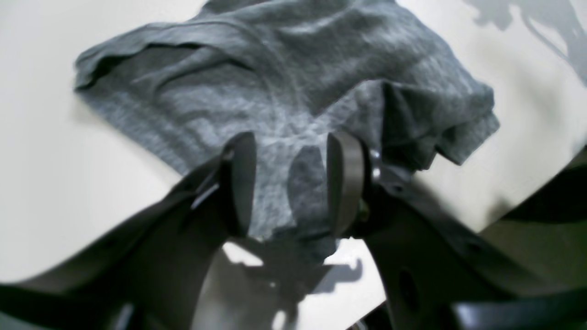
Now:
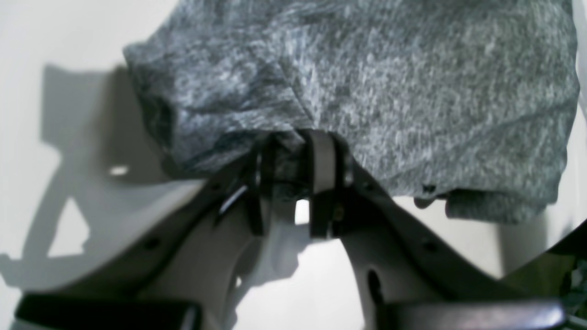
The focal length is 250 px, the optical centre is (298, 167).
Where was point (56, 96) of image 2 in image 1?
out of view
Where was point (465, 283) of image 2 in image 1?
on the gripper
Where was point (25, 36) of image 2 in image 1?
out of view
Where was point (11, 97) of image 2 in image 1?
out of view
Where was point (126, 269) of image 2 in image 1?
on the gripper
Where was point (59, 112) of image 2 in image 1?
out of view
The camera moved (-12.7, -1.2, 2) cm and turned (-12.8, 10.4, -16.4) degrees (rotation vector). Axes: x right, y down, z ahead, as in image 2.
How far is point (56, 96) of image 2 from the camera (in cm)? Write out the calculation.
Same point in image 1: out of view, so can't triangulate
Depth by eye ~ 9.8 cm
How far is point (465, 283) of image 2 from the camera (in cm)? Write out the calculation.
Same point in image 1: it moves with the camera, so can't triangulate
Depth by eye ~ 5.1 cm
